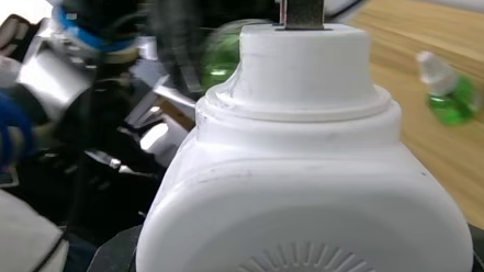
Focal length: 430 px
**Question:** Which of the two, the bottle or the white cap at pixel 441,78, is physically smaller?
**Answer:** The white cap

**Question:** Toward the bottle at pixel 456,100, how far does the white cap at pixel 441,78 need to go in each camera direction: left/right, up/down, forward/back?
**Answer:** Right: 2.2 cm, down: 1.5 cm and forward: 2.1 cm

